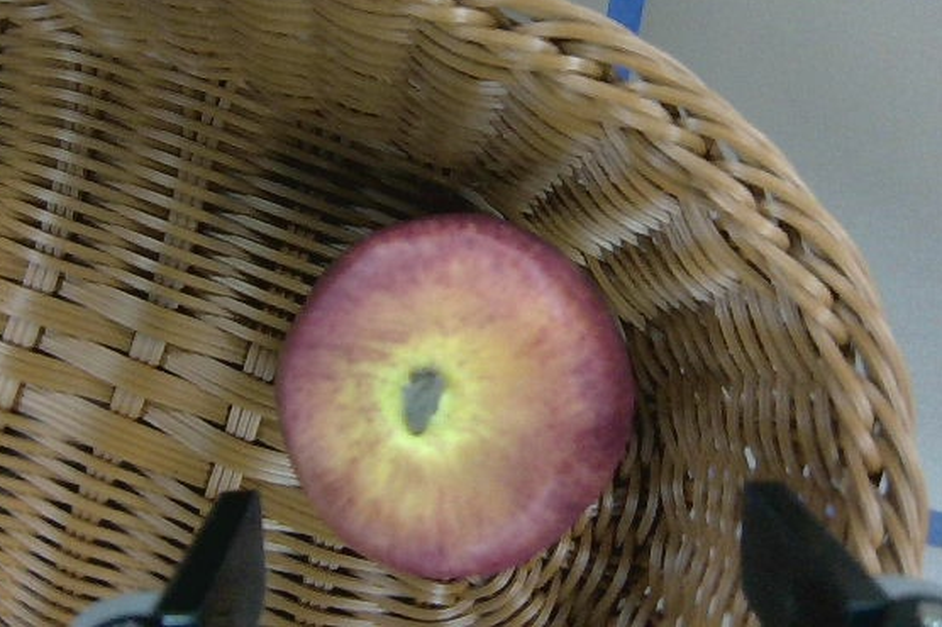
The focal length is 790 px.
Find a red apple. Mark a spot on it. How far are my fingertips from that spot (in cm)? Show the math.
Where the fingertips would meet: pixel (496, 504), depth ~ 16.0 cm
Red apple: pixel (456, 393), depth ~ 16.3 cm
Ahead = object depth - fingertip depth = 16.3 - 16.0 = 0.3 cm
Right of the fingertips ~ -0.8 cm
Down from the fingertips ~ -2.2 cm
Total distance = sqrt(ahead**2 + right**2 + down**2) = sqrt(0.3**2 + (-0.8)**2 + (-2.2)**2) = 2.4 cm
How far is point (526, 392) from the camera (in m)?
0.163
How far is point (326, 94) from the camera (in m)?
0.203
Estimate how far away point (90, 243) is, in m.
0.217
